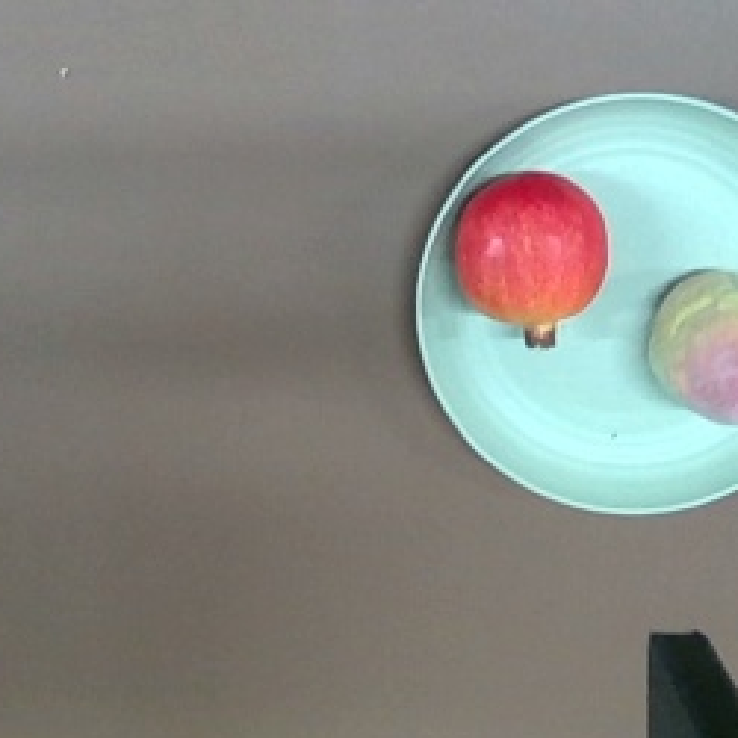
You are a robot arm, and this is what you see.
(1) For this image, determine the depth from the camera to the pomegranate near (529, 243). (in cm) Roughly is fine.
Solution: 55 centimeters.
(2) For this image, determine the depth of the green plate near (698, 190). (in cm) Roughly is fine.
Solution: 60 centimeters.
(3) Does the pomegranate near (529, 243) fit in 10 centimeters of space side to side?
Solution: Yes.
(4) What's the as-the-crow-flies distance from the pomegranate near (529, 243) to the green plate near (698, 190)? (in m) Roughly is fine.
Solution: 0.11 meters.
